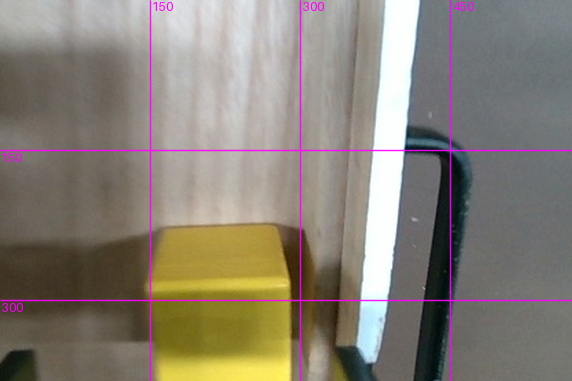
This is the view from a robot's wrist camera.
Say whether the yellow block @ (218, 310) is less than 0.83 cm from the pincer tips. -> no
